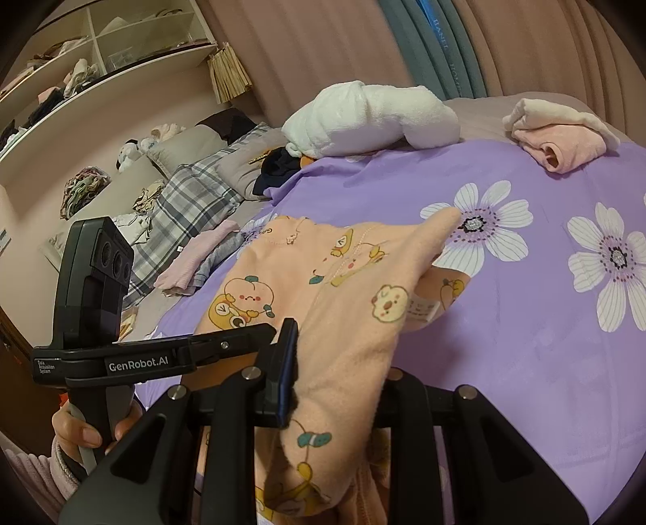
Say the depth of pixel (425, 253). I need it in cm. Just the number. 8.9
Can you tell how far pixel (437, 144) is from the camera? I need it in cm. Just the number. 48.5
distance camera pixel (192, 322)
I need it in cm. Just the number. 48.2
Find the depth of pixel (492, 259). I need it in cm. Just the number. 30.4
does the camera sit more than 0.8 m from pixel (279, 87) Yes.
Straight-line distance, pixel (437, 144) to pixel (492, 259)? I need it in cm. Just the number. 32.8
